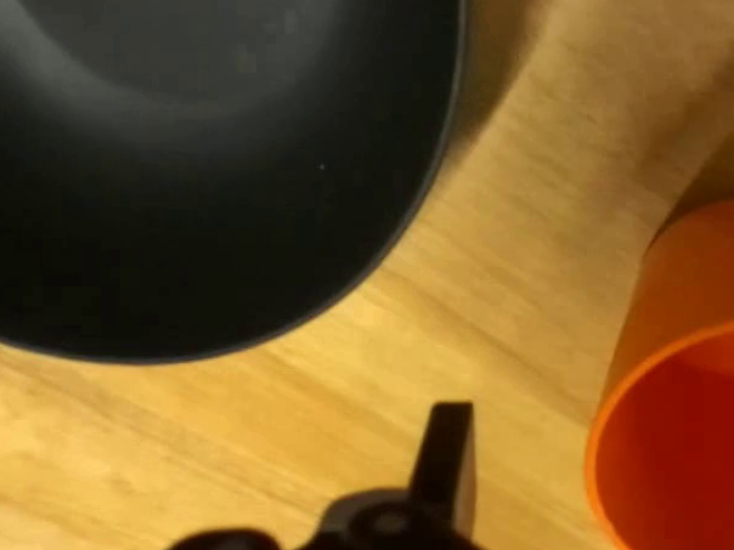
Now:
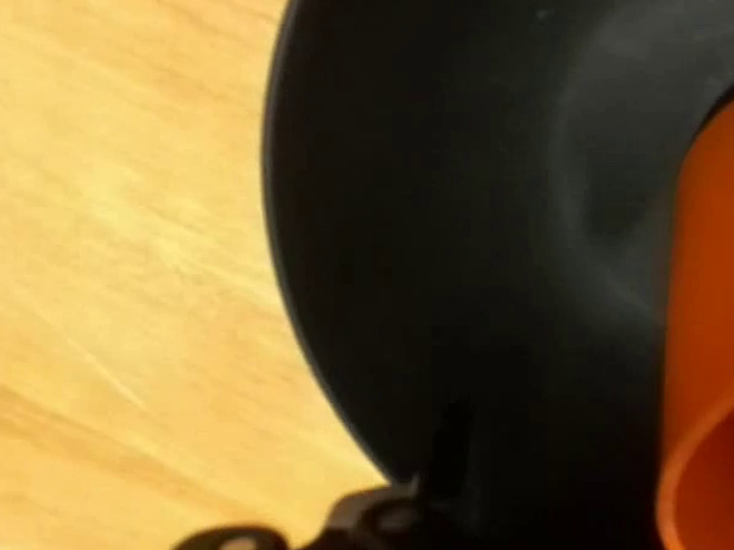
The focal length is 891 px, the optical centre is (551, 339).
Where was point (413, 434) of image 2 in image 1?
moved
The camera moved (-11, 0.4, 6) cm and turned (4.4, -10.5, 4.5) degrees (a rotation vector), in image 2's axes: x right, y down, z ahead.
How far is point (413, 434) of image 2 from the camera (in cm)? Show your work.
In image 1: it moved, so can't triangulate
Depth by eye ~ 18.9 cm
